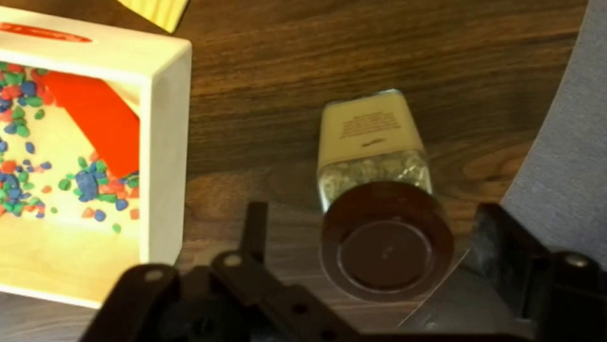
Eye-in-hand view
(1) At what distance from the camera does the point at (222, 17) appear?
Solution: 22.7 centimetres
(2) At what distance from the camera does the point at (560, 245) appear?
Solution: 106.1 centimetres
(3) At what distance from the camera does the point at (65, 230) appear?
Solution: 28.5 centimetres
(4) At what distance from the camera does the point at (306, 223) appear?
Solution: 28.2 centimetres
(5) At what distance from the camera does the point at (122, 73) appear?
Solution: 18.0 centimetres
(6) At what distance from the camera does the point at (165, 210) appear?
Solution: 23.9 centimetres
